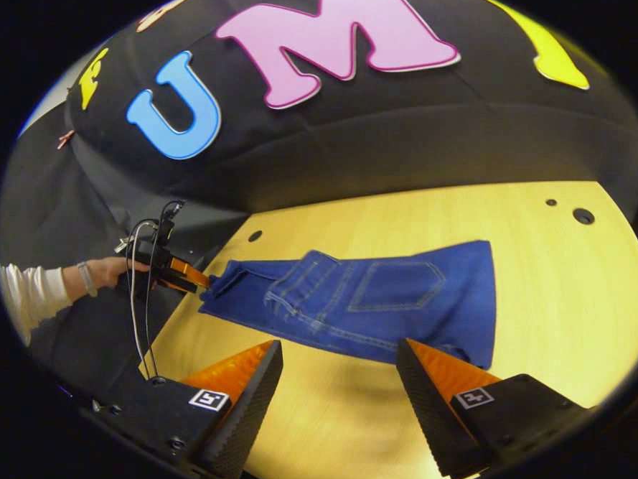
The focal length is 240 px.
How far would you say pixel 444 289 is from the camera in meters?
0.29

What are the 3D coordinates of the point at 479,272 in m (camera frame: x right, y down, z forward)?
(0.239, 0.055, 0.279)

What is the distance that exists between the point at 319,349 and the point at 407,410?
0.563 ft

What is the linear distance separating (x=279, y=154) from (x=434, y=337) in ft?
1.75

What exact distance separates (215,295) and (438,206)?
61.4 cm

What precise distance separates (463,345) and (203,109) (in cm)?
72.7

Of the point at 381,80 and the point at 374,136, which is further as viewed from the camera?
the point at 374,136

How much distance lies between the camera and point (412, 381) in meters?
0.10

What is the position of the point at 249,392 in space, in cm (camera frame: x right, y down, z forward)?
(-3.5, 8.3, 8.4)

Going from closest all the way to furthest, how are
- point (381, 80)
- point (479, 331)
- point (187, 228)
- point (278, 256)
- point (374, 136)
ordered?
point (479, 331) → point (381, 80) → point (374, 136) → point (278, 256) → point (187, 228)

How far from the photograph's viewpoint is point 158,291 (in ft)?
3.06

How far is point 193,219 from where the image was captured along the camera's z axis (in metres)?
0.87

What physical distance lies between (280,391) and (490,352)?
310 millimetres

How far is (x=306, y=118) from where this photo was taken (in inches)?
16.51

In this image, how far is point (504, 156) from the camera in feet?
1.08

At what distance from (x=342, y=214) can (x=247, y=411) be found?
0.56 m

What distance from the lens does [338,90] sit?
0.34m

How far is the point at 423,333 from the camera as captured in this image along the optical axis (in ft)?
0.81

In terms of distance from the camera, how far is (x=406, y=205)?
50.7 centimetres

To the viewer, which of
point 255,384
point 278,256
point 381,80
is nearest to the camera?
point 255,384

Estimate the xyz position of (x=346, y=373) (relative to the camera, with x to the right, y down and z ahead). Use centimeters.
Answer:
(3.6, 21.0, 26.8)

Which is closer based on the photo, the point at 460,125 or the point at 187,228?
the point at 460,125

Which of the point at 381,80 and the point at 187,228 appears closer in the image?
the point at 381,80
